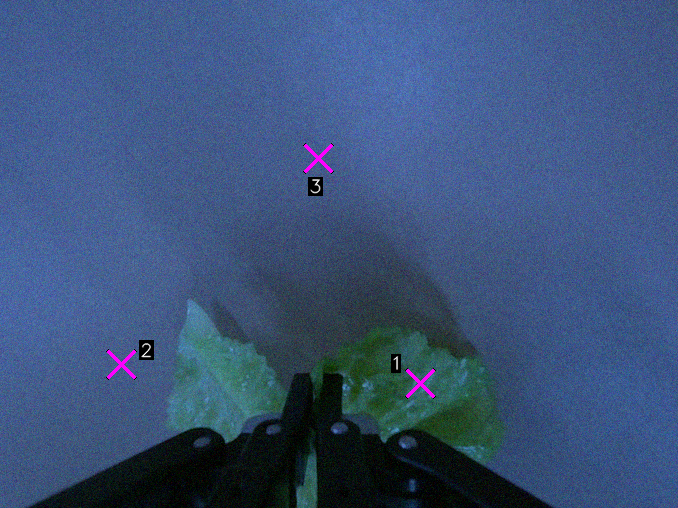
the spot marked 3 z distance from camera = 18.4 centimetres
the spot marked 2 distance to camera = 23.4 centimetres
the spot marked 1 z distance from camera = 16.4 centimetres
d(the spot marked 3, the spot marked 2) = 16.5 centimetres
